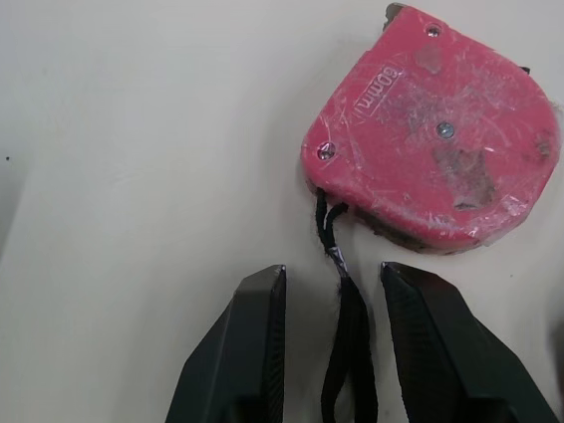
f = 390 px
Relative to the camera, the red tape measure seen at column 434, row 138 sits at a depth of 9.8 cm.
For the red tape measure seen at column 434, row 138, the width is 5.7 cm.
